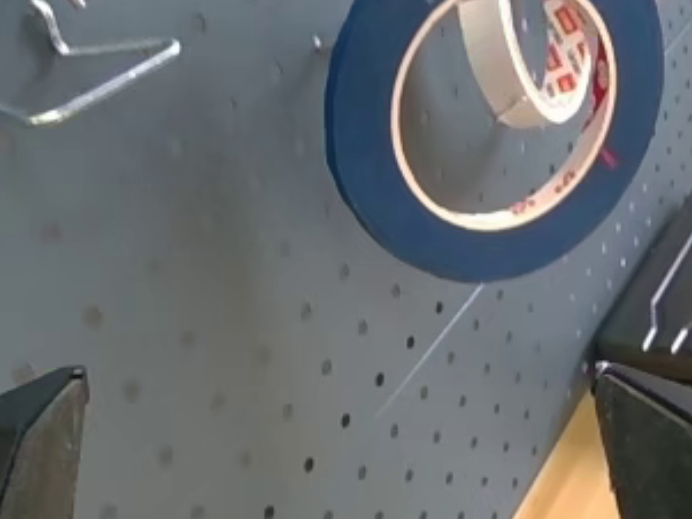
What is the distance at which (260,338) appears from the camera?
0.27m

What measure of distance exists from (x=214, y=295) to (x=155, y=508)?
6.1 cm

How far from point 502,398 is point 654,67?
6.37 inches

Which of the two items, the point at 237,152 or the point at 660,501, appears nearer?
the point at 660,501

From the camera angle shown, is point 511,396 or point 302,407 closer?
point 302,407

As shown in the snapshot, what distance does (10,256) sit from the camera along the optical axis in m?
0.20

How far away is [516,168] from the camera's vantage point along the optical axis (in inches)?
16.00

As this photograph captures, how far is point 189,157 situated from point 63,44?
0.05 m

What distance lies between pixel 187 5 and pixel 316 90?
0.190ft

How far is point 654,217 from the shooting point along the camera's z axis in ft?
1.93

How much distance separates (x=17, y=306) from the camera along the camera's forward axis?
0.20m

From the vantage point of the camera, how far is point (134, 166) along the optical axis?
22.6 centimetres

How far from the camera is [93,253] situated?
8.56 inches

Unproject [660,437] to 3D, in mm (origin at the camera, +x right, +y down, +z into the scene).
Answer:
(38, 22, 109)

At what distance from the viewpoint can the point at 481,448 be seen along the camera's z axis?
407 millimetres

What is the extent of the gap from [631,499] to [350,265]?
197mm

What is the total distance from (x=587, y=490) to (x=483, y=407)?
0.10m

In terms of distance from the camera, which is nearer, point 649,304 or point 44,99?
point 44,99

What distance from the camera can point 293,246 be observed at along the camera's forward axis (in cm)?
28.1

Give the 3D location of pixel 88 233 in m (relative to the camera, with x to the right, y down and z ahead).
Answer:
(-0.061, -0.006, 0.216)

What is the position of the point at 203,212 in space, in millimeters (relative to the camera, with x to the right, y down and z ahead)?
(-39, -12, 247)

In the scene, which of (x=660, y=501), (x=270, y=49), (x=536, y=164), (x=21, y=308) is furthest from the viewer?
(x=536, y=164)

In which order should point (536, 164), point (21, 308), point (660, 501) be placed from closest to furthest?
1. point (660, 501)
2. point (21, 308)
3. point (536, 164)
